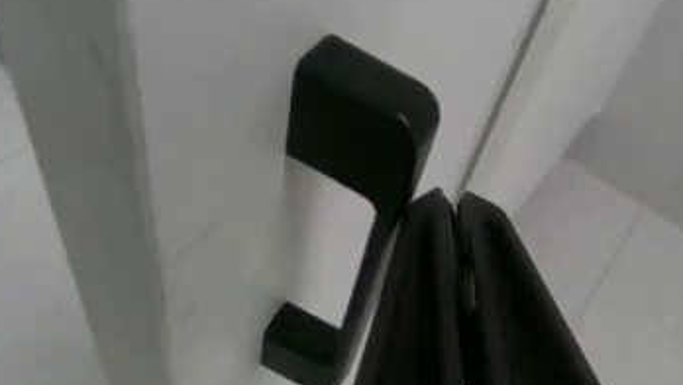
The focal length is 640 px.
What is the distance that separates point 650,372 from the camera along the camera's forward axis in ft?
2.59

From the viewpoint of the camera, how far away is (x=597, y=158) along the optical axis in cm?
102.0

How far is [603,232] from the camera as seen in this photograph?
94.0 cm

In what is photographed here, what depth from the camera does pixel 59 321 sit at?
78.0cm

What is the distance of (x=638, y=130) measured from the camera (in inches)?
37.76

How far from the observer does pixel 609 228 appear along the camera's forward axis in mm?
947

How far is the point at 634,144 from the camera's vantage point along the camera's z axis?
972mm

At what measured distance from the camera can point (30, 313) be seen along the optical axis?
2.568 feet

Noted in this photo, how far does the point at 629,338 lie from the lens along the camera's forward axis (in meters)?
0.82
